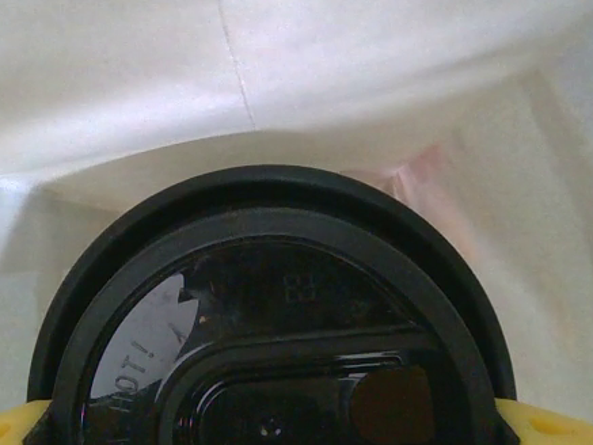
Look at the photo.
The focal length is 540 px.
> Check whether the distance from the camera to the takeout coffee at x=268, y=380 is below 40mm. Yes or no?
No.
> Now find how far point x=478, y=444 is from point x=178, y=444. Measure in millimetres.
46mm.
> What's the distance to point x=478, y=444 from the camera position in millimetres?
84mm.
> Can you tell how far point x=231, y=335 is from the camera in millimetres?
84mm.
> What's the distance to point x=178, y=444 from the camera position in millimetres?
80mm.
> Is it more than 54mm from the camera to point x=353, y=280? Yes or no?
Yes.
